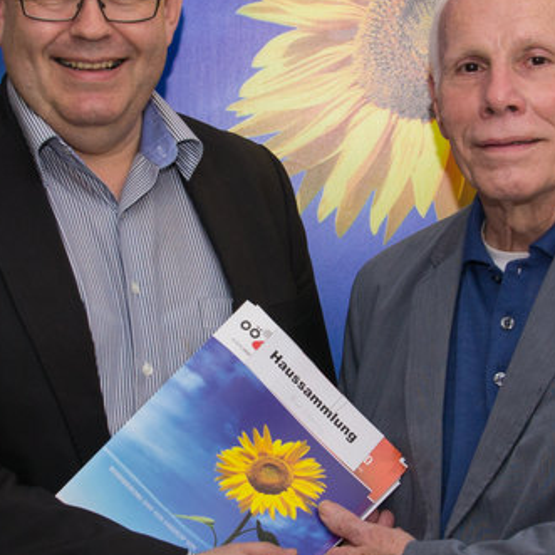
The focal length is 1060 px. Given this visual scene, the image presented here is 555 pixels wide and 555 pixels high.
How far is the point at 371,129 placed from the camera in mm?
2466

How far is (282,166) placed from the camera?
93.5 inches

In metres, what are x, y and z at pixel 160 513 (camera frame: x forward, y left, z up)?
(1.75, 0.20, -0.39)

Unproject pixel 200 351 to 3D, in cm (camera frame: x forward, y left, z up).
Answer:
(178, 13, -12)

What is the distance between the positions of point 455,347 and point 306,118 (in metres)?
0.78

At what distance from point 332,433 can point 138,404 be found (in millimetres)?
352

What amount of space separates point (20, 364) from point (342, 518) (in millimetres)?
608

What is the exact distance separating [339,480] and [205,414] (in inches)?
10.5

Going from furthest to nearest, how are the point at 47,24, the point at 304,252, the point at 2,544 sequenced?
the point at 304,252
the point at 47,24
the point at 2,544

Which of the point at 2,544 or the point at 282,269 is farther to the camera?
the point at 282,269

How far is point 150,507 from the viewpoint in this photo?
174cm

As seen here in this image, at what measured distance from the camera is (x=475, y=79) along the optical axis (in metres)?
1.94

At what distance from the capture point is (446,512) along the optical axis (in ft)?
5.90

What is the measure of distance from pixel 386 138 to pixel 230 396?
3.01 ft

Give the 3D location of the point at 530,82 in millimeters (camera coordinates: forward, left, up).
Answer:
(1875, -445, 341)

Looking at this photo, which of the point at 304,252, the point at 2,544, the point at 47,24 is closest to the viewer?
the point at 2,544

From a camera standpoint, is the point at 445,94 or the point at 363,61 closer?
the point at 445,94

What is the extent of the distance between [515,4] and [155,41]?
0.66 meters

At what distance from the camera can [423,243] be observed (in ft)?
7.08

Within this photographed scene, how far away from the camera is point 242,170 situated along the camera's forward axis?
225 centimetres

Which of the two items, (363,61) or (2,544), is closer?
(2,544)

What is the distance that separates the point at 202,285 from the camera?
2.03 m

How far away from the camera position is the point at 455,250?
2.03m
